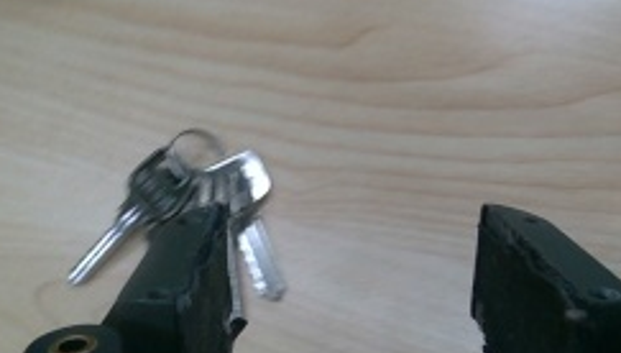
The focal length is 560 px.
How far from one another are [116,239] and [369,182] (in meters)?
0.084

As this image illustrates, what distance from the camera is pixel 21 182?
0.631 feet

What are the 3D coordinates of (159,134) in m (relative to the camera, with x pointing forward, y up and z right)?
(0.197, 0.015, -0.053)

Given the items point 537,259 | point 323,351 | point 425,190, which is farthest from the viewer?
point 425,190

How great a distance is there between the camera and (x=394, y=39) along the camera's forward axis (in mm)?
209

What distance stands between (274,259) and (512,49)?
11.4cm

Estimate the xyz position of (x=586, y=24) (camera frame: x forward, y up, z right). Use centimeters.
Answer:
(20.5, 5.5, 10.0)

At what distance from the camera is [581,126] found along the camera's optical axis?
7.26 inches

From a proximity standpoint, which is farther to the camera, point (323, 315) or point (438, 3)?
point (438, 3)

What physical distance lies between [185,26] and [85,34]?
40 millimetres

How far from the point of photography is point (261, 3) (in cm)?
22.3

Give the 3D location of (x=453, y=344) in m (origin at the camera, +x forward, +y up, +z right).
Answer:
(0.154, -0.047, 0.040)

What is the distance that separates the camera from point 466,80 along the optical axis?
19.7 centimetres

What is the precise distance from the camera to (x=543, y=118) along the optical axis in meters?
0.187

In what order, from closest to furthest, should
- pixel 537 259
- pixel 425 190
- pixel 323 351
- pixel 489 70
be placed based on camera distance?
pixel 537 259
pixel 323 351
pixel 425 190
pixel 489 70

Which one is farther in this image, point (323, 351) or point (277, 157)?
point (277, 157)

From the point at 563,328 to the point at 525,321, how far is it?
11 millimetres

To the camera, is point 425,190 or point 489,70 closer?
point 425,190

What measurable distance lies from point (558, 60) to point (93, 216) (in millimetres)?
169

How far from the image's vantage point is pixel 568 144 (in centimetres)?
18.2

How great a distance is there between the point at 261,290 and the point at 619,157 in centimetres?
12.1

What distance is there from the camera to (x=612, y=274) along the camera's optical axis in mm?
75

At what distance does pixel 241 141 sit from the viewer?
193mm
